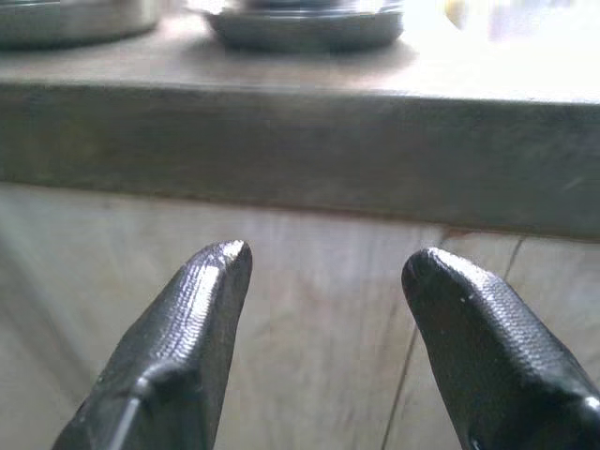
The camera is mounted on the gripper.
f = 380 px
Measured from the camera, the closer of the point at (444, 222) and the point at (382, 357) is the point at (444, 222).
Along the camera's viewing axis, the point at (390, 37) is 281 millimetres out.
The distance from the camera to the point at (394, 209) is 243 millimetres.
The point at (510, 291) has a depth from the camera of 74 millimetres.
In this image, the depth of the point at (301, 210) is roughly 278 millimetres.
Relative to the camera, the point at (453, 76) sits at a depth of 217 millimetres.
